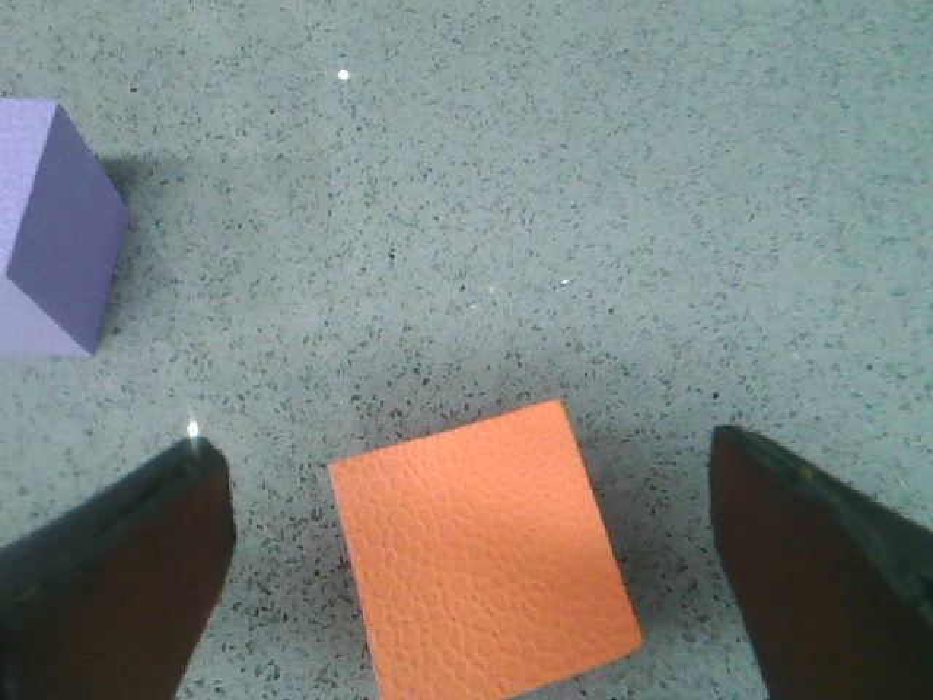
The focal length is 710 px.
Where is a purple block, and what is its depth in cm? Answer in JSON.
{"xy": [63, 210], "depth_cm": 21.4}
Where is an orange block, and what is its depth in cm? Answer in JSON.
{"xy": [493, 597], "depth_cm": 15.5}
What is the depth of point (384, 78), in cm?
29.8
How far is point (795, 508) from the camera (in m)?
0.085
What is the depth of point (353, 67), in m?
0.300
